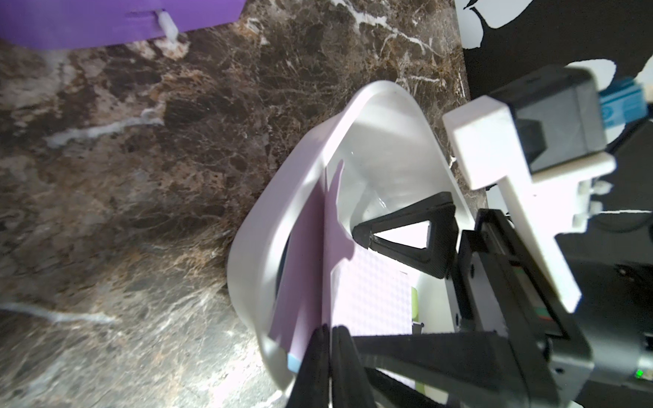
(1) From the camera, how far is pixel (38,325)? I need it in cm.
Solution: Roughly 9.7 cm
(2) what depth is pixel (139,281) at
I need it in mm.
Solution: Roughly 118 mm
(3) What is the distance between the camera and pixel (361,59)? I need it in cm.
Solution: Roughly 23.1 cm
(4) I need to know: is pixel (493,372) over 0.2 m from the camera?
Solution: Nope
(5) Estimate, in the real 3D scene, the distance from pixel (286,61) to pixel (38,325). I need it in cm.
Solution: Roughly 17.9 cm
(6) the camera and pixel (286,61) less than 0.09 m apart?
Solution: Nope
